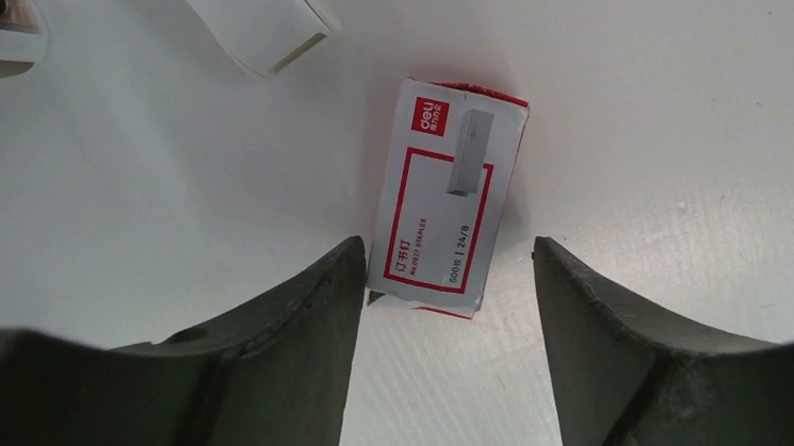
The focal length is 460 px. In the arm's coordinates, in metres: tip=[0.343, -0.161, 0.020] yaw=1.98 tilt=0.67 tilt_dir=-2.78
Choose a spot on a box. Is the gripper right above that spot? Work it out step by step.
Box: pixel (459, 120)
Spot straight below the gripper: (449, 247)
Gap right in the image ≈ 0.004 m
Gap up in the image ≈ 0.041 m
Image right, in the arm's axes = (cos(yaw), sin(yaw)) = (cos(1.98), sin(1.98)) = (-0.398, 0.917)
Image up, in the arm's axes = (-sin(yaw), cos(yaw)) = (-0.917, -0.398)
Move = gap right × image right + gap up × image up = 0.004 × (-0.398, 0.917) + 0.041 × (-0.917, -0.398) = (-0.039, -0.013) m
Target = tip + move = (0.343, -0.161) + (-0.039, -0.013) = (0.304, -0.174) m
Distance to move = √((-0.039)² + (-0.013)²) = 0.041 m
Lined up (within 0.02 m)? 0.041 ≥ 0.02, so no
